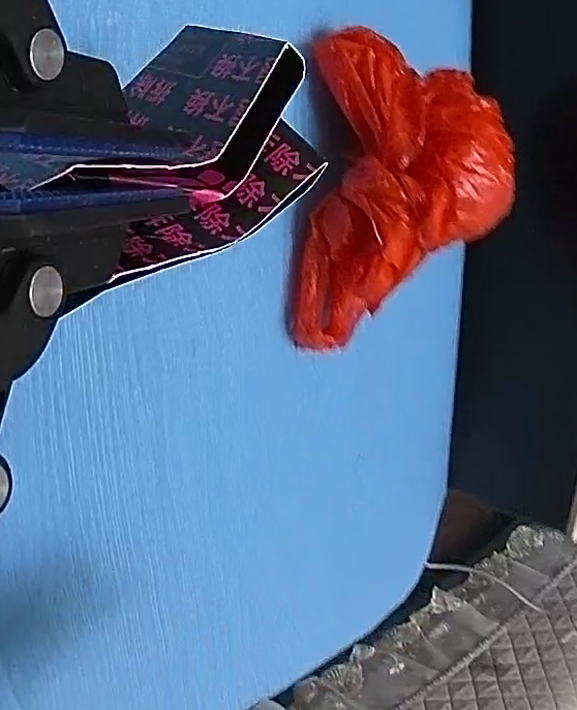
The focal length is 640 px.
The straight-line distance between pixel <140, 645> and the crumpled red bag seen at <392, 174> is 25 centimetres.
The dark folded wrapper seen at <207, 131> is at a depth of 12 centimetres.
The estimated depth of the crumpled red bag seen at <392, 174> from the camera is 24 centimetres.
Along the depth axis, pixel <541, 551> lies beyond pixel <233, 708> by 77 centimetres.
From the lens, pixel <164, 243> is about 12 centimetres away.
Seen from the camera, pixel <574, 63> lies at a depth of 30 centimetres.
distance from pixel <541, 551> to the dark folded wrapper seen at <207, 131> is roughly 120 centimetres
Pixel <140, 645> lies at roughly 29 centimetres from the camera.
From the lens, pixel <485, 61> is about 33 centimetres away.
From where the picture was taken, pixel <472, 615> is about 98 centimetres away.
